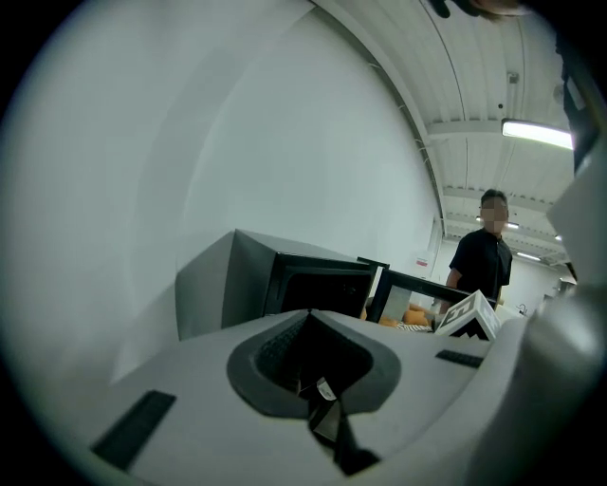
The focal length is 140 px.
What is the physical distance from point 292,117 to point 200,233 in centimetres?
59.4

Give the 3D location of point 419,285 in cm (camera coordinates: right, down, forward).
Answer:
(33.1, 13.1, 35.1)

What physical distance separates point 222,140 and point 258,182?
196 millimetres

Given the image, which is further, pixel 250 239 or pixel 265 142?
pixel 265 142

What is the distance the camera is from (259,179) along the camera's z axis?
49.8 cm

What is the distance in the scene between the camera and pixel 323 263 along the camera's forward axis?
0.290 meters

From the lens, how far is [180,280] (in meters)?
0.397

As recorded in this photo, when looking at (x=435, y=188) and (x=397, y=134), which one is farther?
(x=435, y=188)

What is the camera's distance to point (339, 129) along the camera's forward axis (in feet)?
2.174

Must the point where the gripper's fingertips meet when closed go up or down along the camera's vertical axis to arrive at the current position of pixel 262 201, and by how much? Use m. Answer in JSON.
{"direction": "up", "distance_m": 0.205}

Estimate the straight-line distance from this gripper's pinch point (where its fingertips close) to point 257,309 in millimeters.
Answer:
180

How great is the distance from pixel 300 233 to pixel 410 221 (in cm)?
150.2

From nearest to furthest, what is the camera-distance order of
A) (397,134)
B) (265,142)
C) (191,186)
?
(191,186), (265,142), (397,134)

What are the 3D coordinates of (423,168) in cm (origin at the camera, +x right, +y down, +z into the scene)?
(165.2, -103.7, 158.8)

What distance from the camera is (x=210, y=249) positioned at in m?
0.447

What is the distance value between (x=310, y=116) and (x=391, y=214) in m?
1.023

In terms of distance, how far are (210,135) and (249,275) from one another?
0.468 m

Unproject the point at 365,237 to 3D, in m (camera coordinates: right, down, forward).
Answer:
(0.415, -0.023, 0.985)

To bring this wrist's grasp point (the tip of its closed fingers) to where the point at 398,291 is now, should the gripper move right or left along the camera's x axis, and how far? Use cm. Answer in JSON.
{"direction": "right", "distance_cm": 27.9}

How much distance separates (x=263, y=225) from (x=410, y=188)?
1623mm

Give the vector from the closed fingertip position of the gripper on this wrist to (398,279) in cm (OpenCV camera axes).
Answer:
(27.1, 6.5, 27.9)

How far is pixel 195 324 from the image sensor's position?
0.443 m

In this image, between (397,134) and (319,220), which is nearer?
(319,220)

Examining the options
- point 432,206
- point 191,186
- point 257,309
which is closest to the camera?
point 257,309

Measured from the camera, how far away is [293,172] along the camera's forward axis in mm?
574

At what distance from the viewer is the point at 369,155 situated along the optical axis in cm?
84.9

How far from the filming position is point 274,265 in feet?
0.725
